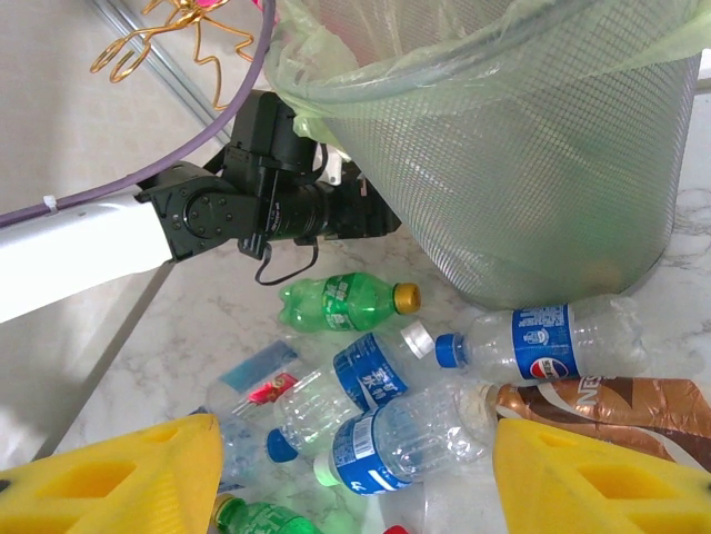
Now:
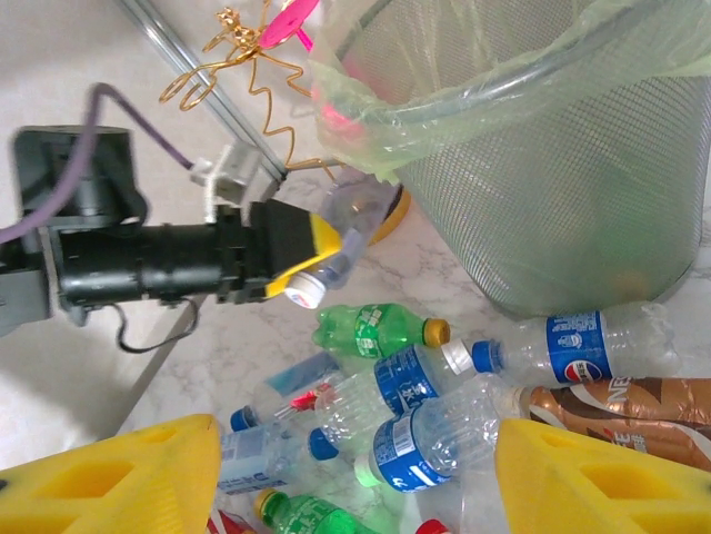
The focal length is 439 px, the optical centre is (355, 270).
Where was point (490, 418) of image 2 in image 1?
[454, 426]
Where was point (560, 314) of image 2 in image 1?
[527, 307]
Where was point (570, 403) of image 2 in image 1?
[538, 404]
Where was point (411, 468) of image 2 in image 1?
[370, 473]
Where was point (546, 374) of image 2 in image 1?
[511, 371]
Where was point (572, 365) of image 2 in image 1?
[538, 362]
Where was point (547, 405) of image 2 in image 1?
[514, 405]
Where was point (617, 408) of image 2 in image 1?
[586, 412]
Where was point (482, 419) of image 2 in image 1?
[445, 427]
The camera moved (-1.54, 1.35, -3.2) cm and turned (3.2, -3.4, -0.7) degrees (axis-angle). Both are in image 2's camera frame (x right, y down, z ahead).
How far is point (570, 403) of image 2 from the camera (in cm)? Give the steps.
Same point in image 1: (538, 404)
Lens distortion: small
Without the rotation = (538, 404) rotated by (-3.2, 3.4, 0.7) degrees = (571, 438)
Shift in y = 438 − 403 = 35 px
Pixels from centre = 438 − 270 = 168 px
Depth = (focal length × move down − pixels from centre × move ahead) ÷ shift = (439 × 1.35 − 168 × (-3.2)) ÷ 35 = (592.65 − (-537.6)) ÷ 35 = 1130.25 ÷ 35 = 32.3 cm
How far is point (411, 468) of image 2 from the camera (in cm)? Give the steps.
Same point in image 1: (370, 473)
Lens distortion: small
Without the rotation = (370, 473) rotated by (-3.2, 3.4, 0.7) degrees = (394, 505)
Shift in y = 505 − 468 = 37 px
Pixels from centre = 505 − 270 = 235 px
Depth = (focal length × move down − pixels from centre × move ahead) ÷ shift = (439 × 1.35 − 235 × (-3.2)) ÷ 37 = (592.65 − (-752)) ÷ 37 = 1344.65 ÷ 37 = 36.3 cm
